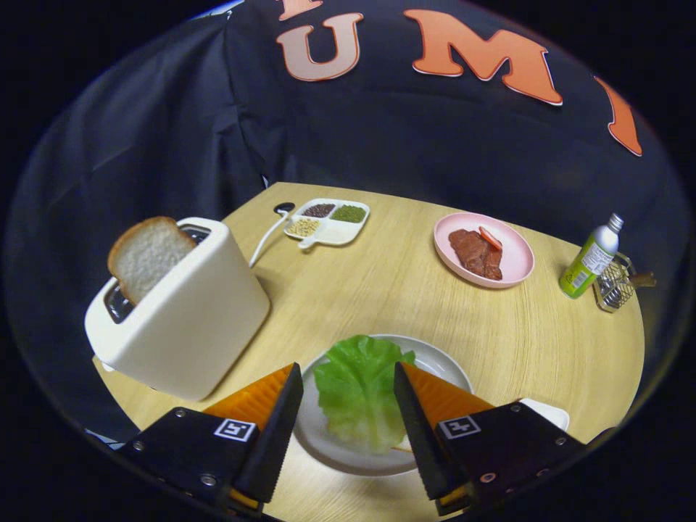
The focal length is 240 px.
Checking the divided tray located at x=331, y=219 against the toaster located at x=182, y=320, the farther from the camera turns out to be the divided tray.
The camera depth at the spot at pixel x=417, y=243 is 0.429 m.
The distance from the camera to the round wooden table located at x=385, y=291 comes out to 0.351 m.
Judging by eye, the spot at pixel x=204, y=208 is 0.774 m from the camera.
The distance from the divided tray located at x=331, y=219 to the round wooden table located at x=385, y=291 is 0.220 m.
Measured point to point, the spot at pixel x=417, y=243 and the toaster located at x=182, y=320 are 0.393 m apart.
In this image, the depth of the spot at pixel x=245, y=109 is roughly 0.672 m.
